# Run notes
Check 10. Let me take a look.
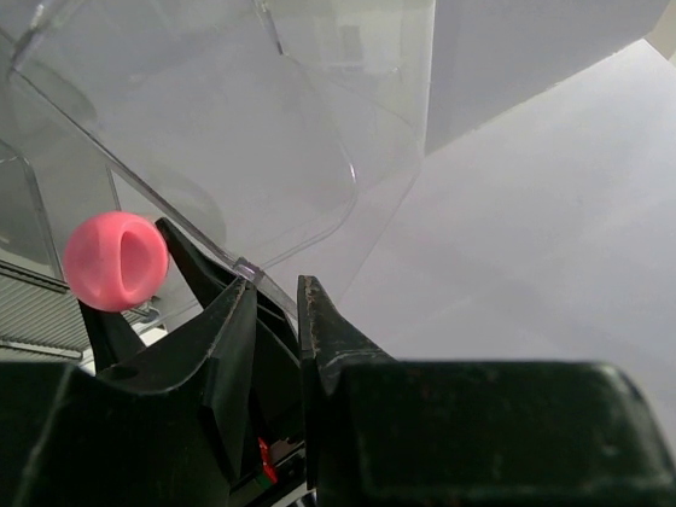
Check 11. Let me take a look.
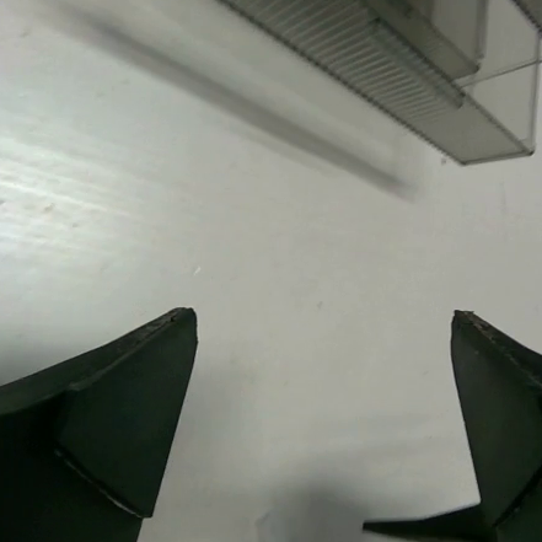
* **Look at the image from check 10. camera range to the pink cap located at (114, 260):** 199 mm.
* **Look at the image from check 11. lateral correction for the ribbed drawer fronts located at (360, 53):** Right.
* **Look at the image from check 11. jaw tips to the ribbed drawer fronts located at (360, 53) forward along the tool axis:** 137 mm.
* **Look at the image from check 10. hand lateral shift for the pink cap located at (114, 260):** Left by 70 mm.
